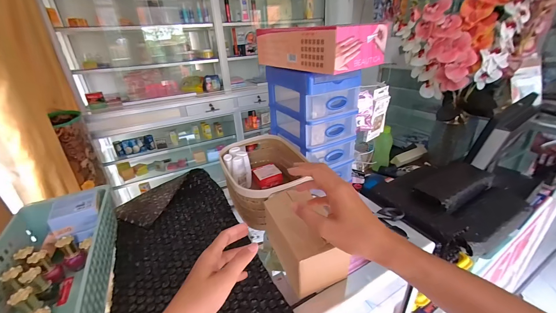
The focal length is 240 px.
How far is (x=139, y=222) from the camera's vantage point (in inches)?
18.80

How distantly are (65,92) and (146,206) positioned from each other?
50.94 inches

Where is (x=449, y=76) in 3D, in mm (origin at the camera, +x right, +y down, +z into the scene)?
(622, -289, 878)

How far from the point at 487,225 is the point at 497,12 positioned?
663 mm

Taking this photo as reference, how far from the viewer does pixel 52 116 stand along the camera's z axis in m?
1.25

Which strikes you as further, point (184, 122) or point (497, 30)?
point (184, 122)

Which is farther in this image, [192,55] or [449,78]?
[192,55]

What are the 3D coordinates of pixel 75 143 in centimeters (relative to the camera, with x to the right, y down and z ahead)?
(-96.7, -6.1, 115.6)

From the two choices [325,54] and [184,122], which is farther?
[184,122]

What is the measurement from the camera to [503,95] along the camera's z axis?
0.98m

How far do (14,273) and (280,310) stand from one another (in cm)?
37.2

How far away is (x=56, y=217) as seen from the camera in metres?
0.38

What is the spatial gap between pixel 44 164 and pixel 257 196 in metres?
0.93

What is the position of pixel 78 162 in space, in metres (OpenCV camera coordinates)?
(-0.968, 0.029, 1.175)

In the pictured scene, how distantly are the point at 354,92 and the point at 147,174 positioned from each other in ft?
5.49

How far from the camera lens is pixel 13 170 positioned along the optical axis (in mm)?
849

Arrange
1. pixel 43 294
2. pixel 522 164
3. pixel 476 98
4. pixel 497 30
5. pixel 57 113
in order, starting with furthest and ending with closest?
1. pixel 522 164
2. pixel 57 113
3. pixel 476 98
4. pixel 497 30
5. pixel 43 294

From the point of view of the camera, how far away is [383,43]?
1.393 feet

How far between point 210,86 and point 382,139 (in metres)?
1.30

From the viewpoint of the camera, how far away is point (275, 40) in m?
0.44

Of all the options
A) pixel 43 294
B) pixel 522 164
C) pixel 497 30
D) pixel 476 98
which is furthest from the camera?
pixel 522 164

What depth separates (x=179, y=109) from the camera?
62.22 inches

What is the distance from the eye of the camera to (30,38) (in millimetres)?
1112
